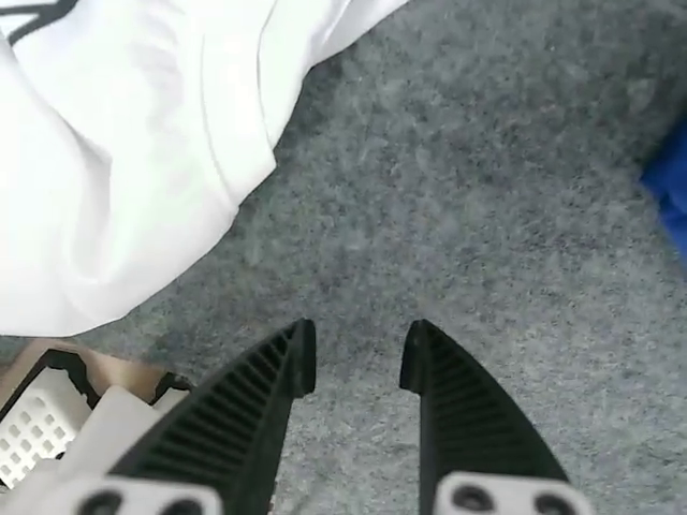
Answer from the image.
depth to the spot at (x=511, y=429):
9.0 centimetres.
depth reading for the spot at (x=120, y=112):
16.9 centimetres.
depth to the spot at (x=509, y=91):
16.9 centimetres.
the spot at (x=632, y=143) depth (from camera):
17.5 centimetres.
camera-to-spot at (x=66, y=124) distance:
17.2 centimetres.
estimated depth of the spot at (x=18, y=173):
17.9 centimetres.
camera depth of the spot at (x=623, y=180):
18.1 centimetres.
